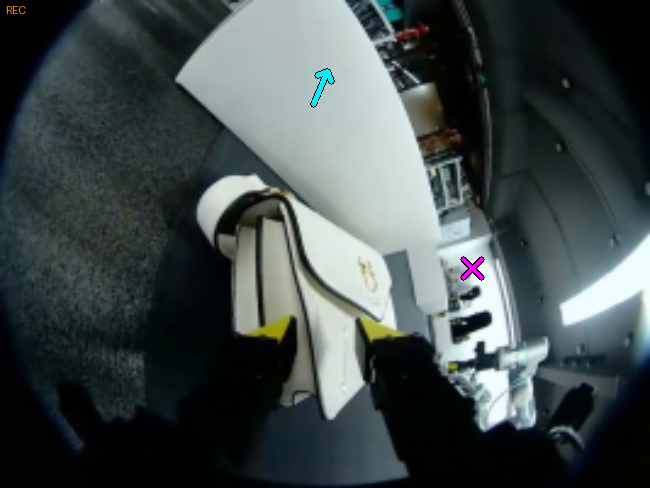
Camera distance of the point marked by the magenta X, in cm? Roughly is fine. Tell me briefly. Maybe 460cm.
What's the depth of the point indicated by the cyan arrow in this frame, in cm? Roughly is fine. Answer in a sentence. It's about 12cm away.
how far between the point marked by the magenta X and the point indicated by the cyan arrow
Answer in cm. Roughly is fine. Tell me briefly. Somewhere around 595cm.
